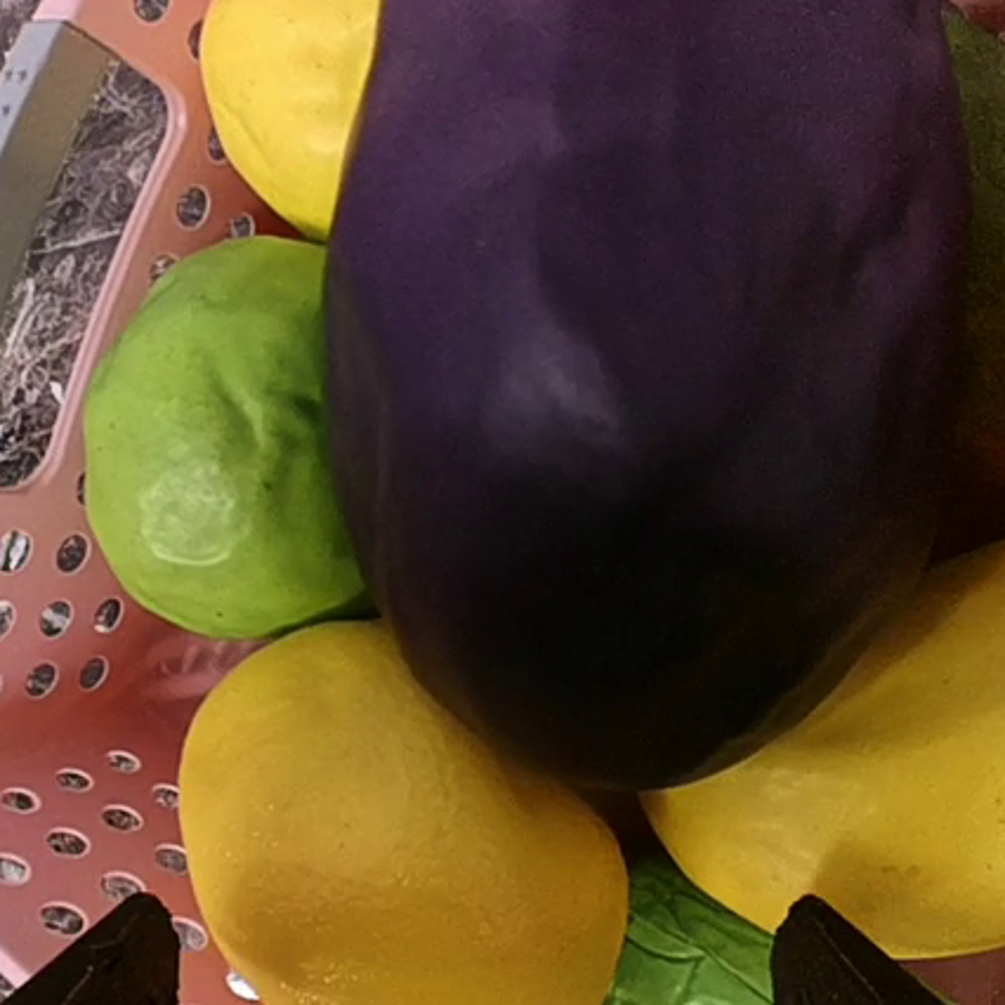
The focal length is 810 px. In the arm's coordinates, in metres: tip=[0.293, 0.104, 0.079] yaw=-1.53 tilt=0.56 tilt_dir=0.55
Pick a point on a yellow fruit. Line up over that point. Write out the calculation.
Yellow fruit: at (414, 892)
Spot straight below the gripper: (482, 942)
Offset right in the image ≈ -0.009 m
Offset up in the image ≈ 0.006 m
Image right, in the arm's axes = (cos(yaw), sin(yaw)) = (cos(-1.53), sin(-1.53)) = (0.041, -0.999)
Image up, in the arm's axes = (-sin(yaw), cos(yaw)) = (0.999, 0.041)
Move = offset right × image right + offset up × image up = -0.009 × (0.041, -0.999) + 0.006 × (0.999, 0.041) = (0.006, 0.009) m
Goal = tip + move = (0.293, 0.104) + (0.006, 0.009) = (0.299, 0.113) m
Distance to move = √(0.006² + 0.009²) = 0.011 m
Already lined up (within 0.02 m)? 0.011 < 0.02, so yes
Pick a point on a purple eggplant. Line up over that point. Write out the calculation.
Purple eggplant: at (649, 237)
Spot straight below the gripper: (482, 942)
Offset right in the image ≈ 0.024 m
Offset up in the image ≈ 0.074 m
Image right, in the arm's axes = (cos(yaw), sin(yaw)) = (cos(-1.53), sin(-1.53)) = (0.041, -0.999)
Image up, in the arm's axes = (-sin(yaw), cos(yaw)) = (0.999, 0.041)
Move = offset right × image right + offset up × image up = 0.024 × (0.041, -0.999) + 0.074 × (0.999, 0.041) = (0.075, -0.021) m
Goal = tip + move = (0.293, 0.104) + (0.075, -0.021) = (0.368, 0.083) m
Distance to move = √(0.075² + (-0.021)²) = 0.078 m
Already lined up (within 0.02 m)? 0.078 ≥ 0.02, so no
